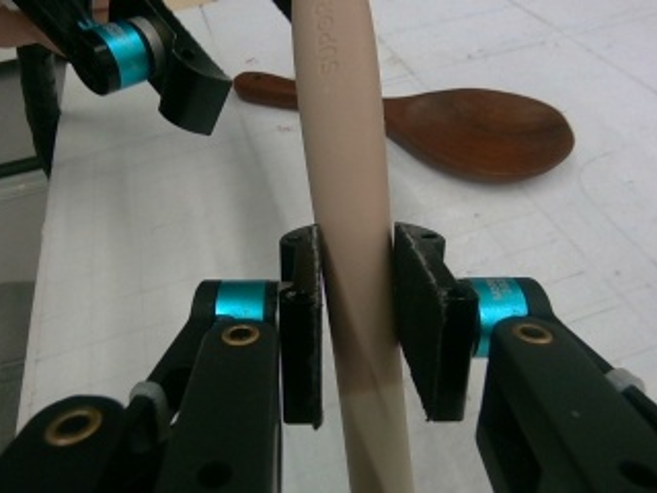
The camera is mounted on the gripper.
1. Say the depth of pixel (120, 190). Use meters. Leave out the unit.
0.257
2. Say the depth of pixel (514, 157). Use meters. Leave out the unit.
0.239
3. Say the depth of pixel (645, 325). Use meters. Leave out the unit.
0.183
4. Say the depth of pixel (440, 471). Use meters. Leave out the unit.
0.152
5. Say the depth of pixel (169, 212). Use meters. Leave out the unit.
0.241
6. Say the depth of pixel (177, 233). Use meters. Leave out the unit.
0.231
